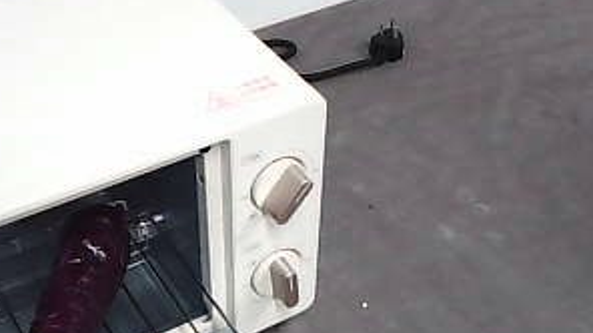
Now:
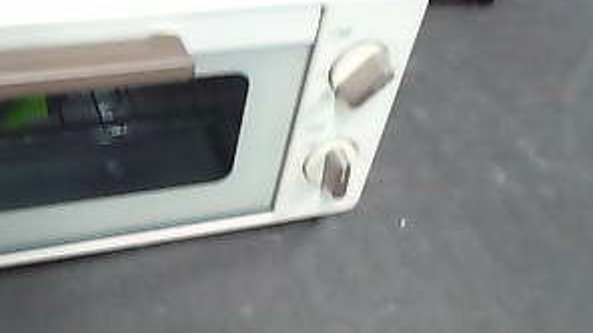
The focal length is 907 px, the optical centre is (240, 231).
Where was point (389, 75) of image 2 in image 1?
[308, 184]
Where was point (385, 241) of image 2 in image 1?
[352, 329]
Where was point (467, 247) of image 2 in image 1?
[432, 314]
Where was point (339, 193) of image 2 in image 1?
[292, 301]
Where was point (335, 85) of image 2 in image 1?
[260, 203]
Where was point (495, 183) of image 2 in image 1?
[445, 240]
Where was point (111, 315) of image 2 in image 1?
out of view
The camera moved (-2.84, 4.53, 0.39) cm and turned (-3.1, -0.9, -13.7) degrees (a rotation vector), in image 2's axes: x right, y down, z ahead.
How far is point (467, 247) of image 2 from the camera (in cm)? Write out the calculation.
Same point in image 1: (432, 314)
Lens distortion: small
Corrected for the turn = (432, 314) rotated by (3.1, 0.9, 13.7) degrees = (427, 310)
Parallax in y = 310 - 247 = 63 px
Pixels from centre = 310 - 231 = 79 px
Depth = (focal length * move down - pixels from centre * move ahead) / parallax = (907 * 4.53 - 79 * 0.39) / 63 = (4108.71 - 30.81) / 63 = 4077.9 / 63 = 64.7 cm
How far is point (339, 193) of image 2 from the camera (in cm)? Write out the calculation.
Same point in image 1: (292, 301)
Lens distortion: small
Corrected for the turn = (292, 301) rotated by (3.1, 0.9, 13.7) degrees = (294, 264)
Parallax in y = 264 - 193 = 71 px
Pixels from centre = 264 - 231 = 33 px
Depth = (focal length * move down - pixels from centre * move ahead) / parallax = (907 * 4.53 - 33 * 0.39) / 71 = (4108.71 - 12.87) / 71 = 4095.84 / 71 = 57.7 cm
